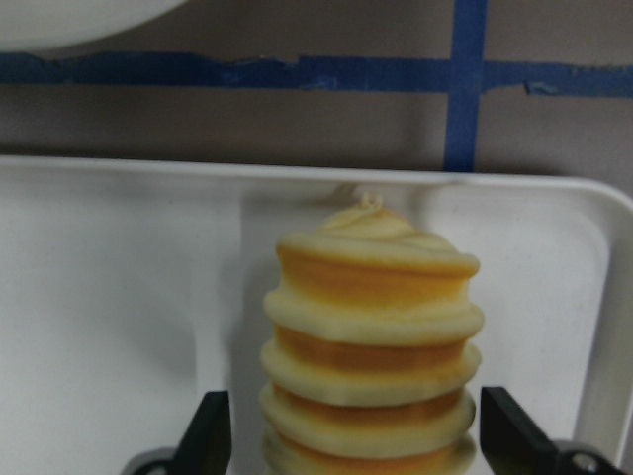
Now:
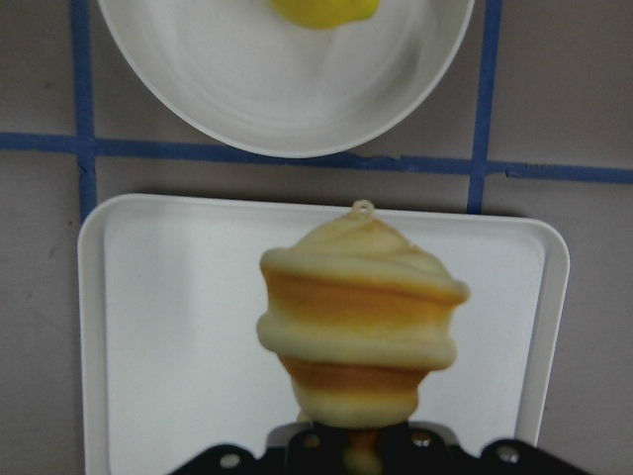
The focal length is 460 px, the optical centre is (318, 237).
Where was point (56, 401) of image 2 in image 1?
out of view
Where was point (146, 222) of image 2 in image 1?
out of view
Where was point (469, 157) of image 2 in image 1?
[445, 56]
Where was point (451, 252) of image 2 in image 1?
hidden
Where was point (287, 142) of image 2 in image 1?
[19, 24]
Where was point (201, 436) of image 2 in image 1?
out of view
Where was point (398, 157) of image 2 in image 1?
[294, 60]
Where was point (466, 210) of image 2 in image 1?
[443, 164]
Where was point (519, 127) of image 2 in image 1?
out of view
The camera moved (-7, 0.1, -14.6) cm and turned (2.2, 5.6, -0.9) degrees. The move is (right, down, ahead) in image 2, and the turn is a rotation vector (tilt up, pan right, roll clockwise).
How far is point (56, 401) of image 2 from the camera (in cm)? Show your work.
In image 1: out of view, so can't triangulate
Depth by eye ≈ 29.7 cm
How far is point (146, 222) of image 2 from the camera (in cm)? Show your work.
In image 1: out of view, so can't triangulate
Depth by eye ≈ 27.7 cm
